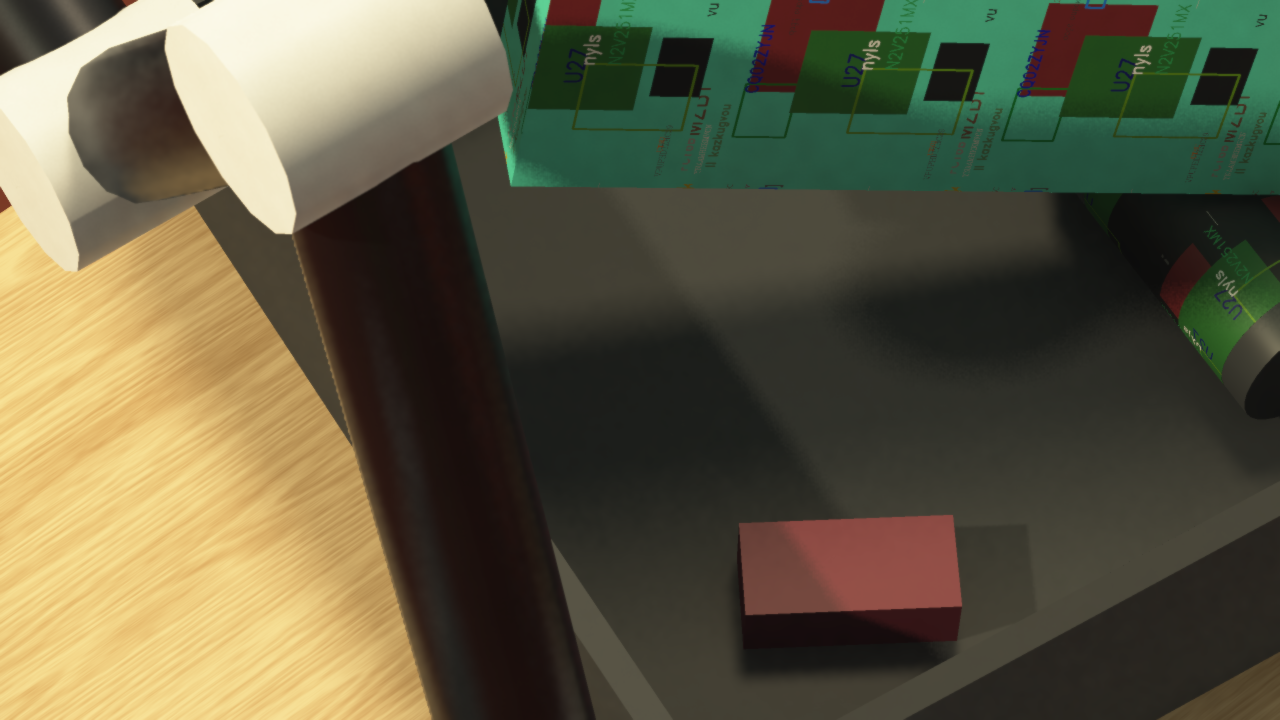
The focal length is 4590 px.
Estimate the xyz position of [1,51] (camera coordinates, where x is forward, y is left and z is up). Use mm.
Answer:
(1473, 205, 99)

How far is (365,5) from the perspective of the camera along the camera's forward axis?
4.088 ft

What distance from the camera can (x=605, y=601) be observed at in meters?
1.724

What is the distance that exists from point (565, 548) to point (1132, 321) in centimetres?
24.3

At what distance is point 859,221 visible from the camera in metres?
1.814

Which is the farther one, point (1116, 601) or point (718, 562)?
point (718, 562)

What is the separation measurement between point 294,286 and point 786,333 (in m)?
0.197

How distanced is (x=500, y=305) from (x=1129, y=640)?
307 mm

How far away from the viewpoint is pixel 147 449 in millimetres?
1760

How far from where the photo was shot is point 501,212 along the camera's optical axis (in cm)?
181.5

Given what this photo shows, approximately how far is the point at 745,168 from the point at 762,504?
5.51 inches

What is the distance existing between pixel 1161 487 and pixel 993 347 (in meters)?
0.088

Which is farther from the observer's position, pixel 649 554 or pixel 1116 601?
pixel 649 554

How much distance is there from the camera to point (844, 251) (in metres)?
1.807

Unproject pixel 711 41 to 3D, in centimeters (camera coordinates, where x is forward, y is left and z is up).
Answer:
(163.3, -2.5, 11.3)

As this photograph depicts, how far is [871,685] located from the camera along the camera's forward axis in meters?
1.706

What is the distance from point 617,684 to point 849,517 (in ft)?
0.649

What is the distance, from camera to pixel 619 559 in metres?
1.733

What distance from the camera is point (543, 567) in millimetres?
1403

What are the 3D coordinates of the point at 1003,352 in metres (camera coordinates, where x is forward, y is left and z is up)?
(1.783, -0.141, 0.003)
